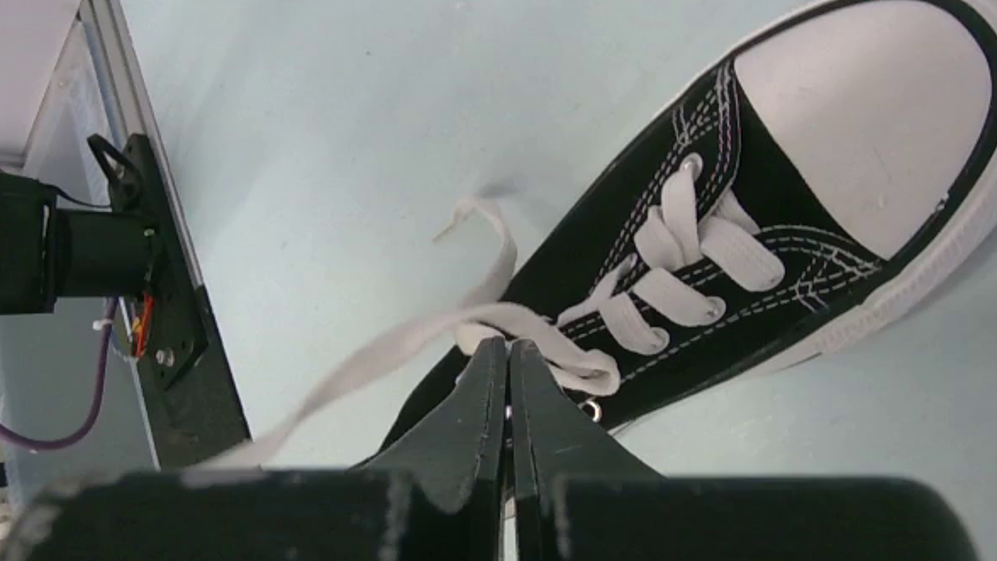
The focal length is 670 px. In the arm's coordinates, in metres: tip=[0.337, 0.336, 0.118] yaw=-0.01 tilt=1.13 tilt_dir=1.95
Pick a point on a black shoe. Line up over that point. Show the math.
Black shoe: at (779, 205)
Spot straight below the gripper: (597, 350)
Gap right in the picture ≈ 0.045 m
Gap up in the picture ≈ 0.035 m
Picture right, in the arm's axes = (cos(yaw), sin(yaw)) = (cos(-0.01), sin(-0.01)) = (1.000, -0.010)
Picture up, in the arm's axes = (-sin(yaw), cos(yaw)) = (0.010, 1.000)
Move = gap right * picture right + gap up * picture up = 0.045 * (1.000, -0.010) + 0.035 * (0.010, 1.000) = (0.045, 0.035) m
Goal = tip + move = (0.337, 0.336) + (0.045, 0.035) = (0.382, 0.371) m
Distance to move = sqrt(0.045^2 + 0.035^2) = 0.057 m
Lined up before moving (within 0.02 m)? 0.057 >= 0.02, so no
